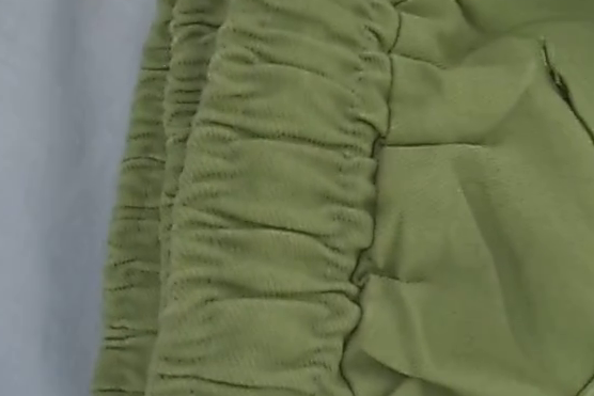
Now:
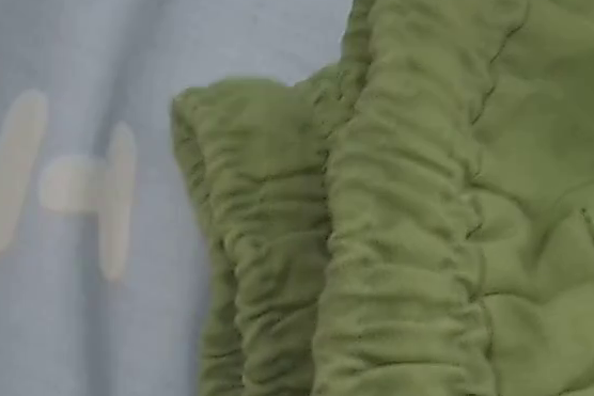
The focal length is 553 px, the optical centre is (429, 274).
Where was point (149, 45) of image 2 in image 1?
out of view
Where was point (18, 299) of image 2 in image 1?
out of view
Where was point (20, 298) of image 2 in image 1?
out of view
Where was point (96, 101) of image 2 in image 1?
out of view
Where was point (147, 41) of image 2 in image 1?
out of view
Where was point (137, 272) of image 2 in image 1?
out of view
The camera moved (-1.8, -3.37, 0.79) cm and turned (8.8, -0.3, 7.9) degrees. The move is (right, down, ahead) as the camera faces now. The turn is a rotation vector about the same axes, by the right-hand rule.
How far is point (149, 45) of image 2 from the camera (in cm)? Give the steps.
Match in image 1: out of view, so can't triangulate
Estimated depth ≈ 9.7 cm
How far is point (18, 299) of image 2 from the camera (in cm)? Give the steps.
Match in image 1: out of view, so can't triangulate
Estimated depth ≈ 7.2 cm
